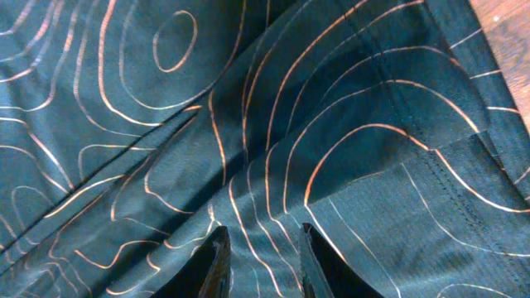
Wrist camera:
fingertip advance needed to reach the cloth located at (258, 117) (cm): 3.4
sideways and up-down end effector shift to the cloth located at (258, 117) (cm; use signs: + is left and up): [0.2, 3.7]
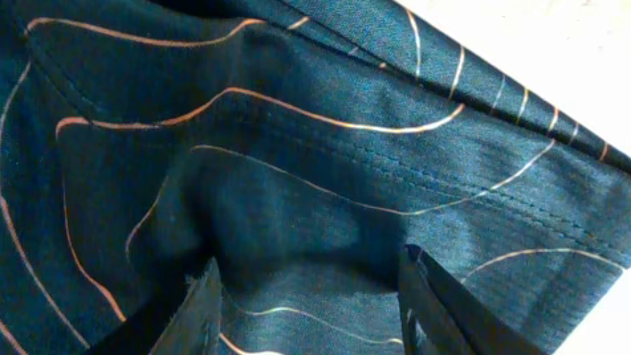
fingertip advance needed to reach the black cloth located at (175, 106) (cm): 0.7
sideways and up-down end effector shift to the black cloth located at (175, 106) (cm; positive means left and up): [2.6, 3.9]
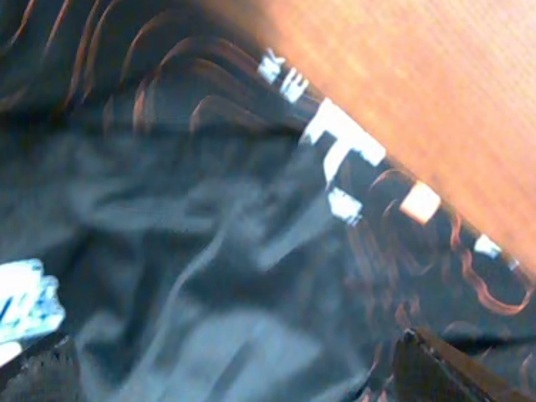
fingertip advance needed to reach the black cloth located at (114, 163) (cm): 10.6
